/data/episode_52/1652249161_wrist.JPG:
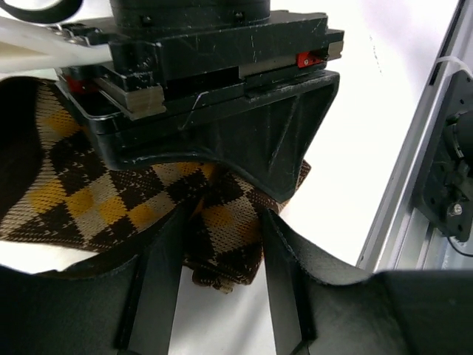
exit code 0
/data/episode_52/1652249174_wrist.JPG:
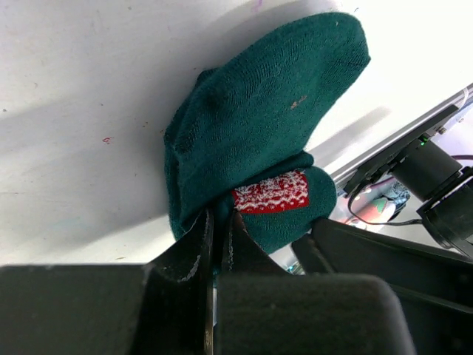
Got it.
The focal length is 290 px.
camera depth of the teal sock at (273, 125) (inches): 4.7
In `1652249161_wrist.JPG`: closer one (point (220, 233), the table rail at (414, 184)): point (220, 233)
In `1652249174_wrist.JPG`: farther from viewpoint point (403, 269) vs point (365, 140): point (365, 140)
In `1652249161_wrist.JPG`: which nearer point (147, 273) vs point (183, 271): point (147, 273)
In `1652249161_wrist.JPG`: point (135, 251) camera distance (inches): 3.4
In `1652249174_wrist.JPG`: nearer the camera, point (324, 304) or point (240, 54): point (324, 304)
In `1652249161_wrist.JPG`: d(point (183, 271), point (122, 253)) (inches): 3.4
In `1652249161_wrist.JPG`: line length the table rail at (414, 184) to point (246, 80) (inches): 9.4
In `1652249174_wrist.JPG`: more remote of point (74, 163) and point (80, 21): point (74, 163)
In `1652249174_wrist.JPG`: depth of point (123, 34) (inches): 2.5
